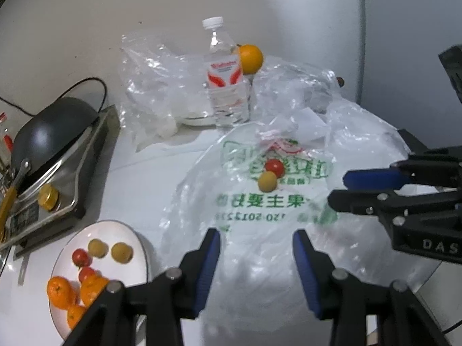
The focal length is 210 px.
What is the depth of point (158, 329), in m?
0.047
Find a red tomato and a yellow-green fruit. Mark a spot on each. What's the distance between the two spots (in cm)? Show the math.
Red tomato: pixel (274, 166), depth ≈ 28.2 cm
Yellow-green fruit: pixel (267, 181), depth ≈ 26.5 cm
Gap across the image ≈ 2.3 cm
Depth gap = 28.2 - 26.5 = 1.7 cm
Total distance = √(gap across the image² + depth gap²) = √(2.3² + 1.7²) = 2.9 cm
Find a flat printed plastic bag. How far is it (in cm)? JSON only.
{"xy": [266, 221], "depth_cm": 24.2}
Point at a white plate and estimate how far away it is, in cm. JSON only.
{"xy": [122, 231], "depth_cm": 21.3}
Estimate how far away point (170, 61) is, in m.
0.282
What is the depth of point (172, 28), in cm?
43.9
